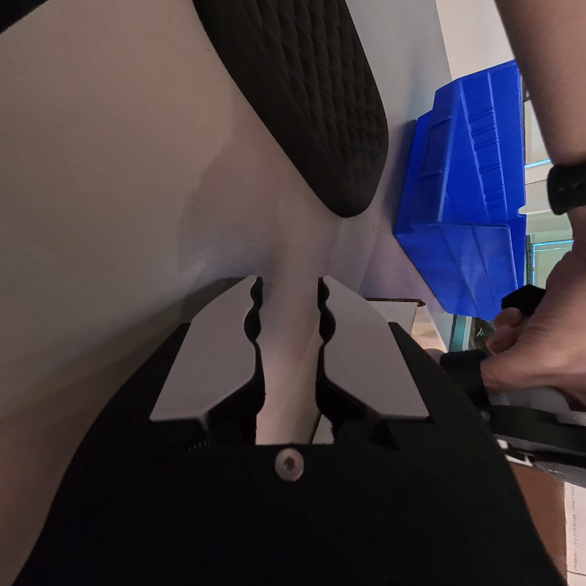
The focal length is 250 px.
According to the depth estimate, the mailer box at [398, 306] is 20 cm from the camera.
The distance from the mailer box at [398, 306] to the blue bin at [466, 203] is 37 cm.
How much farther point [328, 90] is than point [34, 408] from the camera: 8 cm.
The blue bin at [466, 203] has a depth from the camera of 44 cm.
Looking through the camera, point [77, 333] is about 9 cm away.
